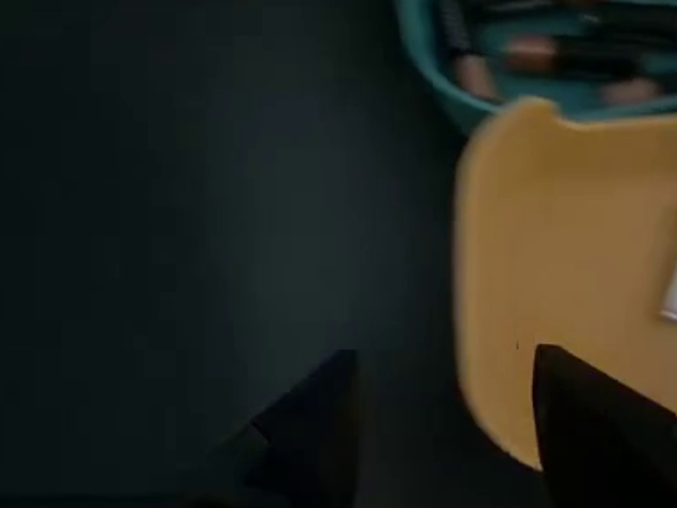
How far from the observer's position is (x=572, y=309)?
0.662 ft

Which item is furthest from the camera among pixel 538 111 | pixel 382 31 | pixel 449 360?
pixel 382 31

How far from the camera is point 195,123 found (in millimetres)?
250

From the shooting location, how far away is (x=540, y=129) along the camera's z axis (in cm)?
17.2

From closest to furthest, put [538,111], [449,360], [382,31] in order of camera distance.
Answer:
1. [538,111]
2. [449,360]
3. [382,31]

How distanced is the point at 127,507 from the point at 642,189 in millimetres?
208

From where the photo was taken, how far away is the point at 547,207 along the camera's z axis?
20.5cm

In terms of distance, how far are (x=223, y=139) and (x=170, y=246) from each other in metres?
0.049

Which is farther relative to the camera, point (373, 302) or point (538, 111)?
point (373, 302)

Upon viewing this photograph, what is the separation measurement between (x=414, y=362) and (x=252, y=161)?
0.343 feet

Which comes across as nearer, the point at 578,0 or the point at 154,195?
the point at 578,0

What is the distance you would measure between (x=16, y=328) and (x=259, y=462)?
0.226 meters

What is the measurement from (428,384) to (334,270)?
0.185ft

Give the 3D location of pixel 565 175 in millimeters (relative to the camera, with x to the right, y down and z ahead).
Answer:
(78, -27, 195)

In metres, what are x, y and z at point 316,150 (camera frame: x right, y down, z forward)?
(-0.009, -0.042, 0.237)

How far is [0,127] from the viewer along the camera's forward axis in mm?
270

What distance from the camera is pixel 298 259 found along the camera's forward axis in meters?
0.231

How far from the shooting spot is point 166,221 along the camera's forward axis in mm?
245

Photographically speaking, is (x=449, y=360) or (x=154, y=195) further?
(x=154, y=195)

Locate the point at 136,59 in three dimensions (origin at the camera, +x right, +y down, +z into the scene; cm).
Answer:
(-8.8, -8.4, 26.1)

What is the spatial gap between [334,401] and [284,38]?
0.202m

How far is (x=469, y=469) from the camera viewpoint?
0.669 feet

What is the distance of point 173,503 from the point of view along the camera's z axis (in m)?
0.037
